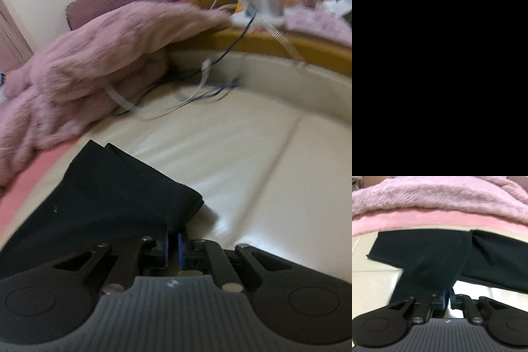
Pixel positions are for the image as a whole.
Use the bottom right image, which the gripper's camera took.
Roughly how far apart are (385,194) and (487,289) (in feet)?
1.493

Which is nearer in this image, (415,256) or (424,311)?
(424,311)

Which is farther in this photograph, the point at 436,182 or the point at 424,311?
the point at 436,182

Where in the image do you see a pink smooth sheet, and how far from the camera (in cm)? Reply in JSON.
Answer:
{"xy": [407, 221], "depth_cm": 32.3}

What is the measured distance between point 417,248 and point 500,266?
8.57 inches

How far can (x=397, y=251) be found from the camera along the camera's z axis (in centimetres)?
24.6

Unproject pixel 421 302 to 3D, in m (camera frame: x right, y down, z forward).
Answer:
(-0.017, 0.034, 0.085)

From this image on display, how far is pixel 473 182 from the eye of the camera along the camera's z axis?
2.075 feet

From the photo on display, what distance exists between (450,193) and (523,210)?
41.0 cm

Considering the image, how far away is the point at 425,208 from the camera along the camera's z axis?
336 mm

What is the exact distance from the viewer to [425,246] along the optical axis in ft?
0.824

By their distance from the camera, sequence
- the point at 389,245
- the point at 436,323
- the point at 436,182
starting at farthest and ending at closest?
the point at 436,182, the point at 389,245, the point at 436,323

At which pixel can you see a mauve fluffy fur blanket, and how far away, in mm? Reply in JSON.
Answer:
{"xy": [433, 196], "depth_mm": 304}

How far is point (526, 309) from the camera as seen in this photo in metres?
0.169

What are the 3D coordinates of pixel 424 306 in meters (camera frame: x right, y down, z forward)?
(-0.014, 0.035, 0.077)

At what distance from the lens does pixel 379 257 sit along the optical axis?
0.772 feet

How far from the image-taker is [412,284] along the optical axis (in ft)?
0.635

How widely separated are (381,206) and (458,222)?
0.305 metres

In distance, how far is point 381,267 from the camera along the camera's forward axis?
227 millimetres
